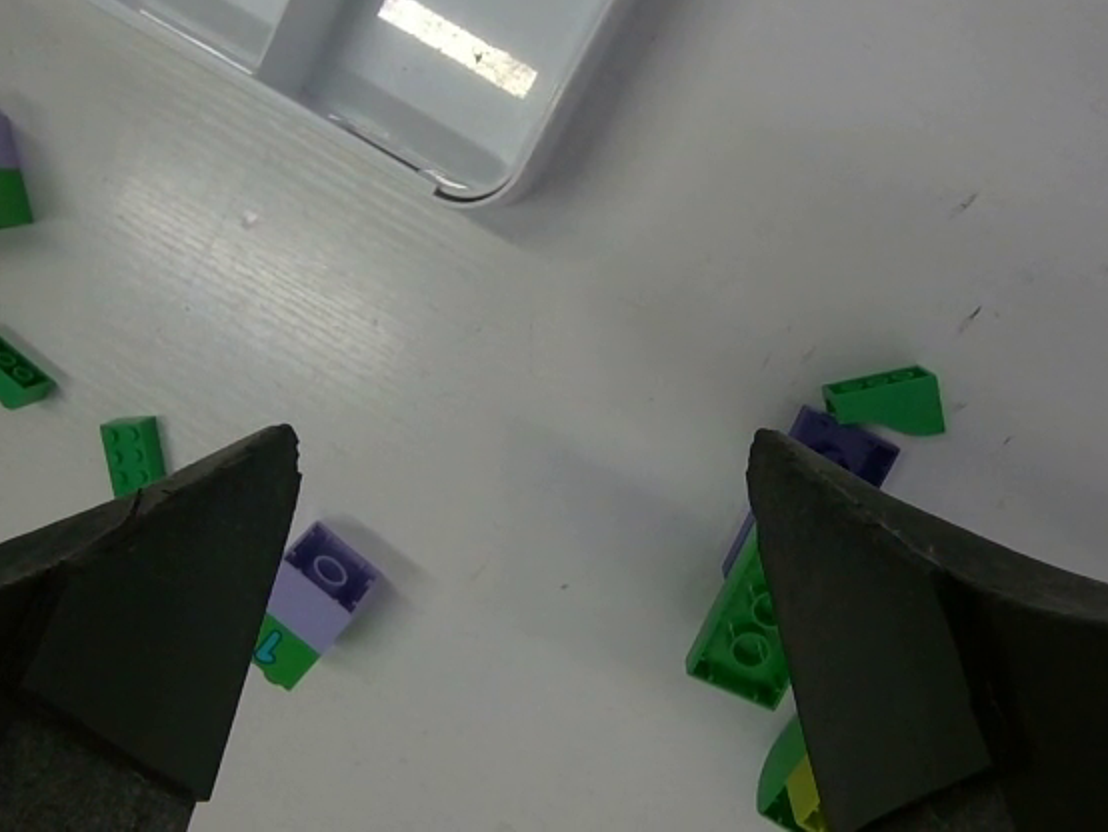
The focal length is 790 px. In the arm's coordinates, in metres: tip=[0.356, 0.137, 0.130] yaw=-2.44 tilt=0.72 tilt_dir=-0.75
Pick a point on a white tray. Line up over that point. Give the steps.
White tray: pixel (433, 11)
Going straight down, the gripper lands at: (574, 347)
Error right in the image ≈ -0.044 m
Error up in the image ≈ 0.107 m
Image right, in the arm's axes = (cos(yaw), sin(yaw)) = (cos(-2.44), sin(-2.44)) = (-0.764, -0.645)
Image up, in the arm's axes = (-sin(yaw), cos(yaw)) = (0.645, -0.764)
Move = error right * image right + error up * image up = -0.044 * (-0.764, -0.645) + 0.107 * (0.645, -0.764) = (0.103, -0.053) m
Goal = tip + move = (0.356, 0.137) + (0.103, -0.053) = (0.459, 0.084) m
Length of the move = sqrt(0.103^2 + (-0.053)^2) = 0.116 m
Lined up to begin with (within 0.02 m)? 0.116 >= 0.02, so no
